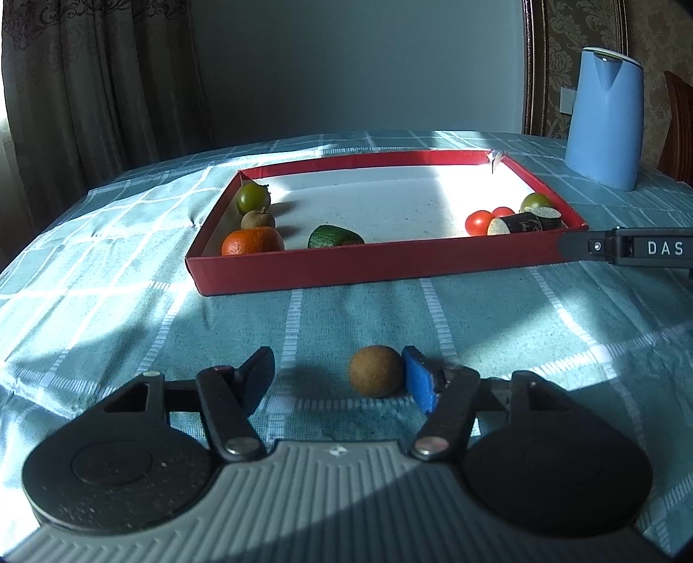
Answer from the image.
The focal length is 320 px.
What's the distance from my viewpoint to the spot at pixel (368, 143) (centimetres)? 52.7cm
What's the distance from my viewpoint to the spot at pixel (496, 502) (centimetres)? 4.1cm
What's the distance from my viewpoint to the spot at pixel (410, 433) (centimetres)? 12.9cm
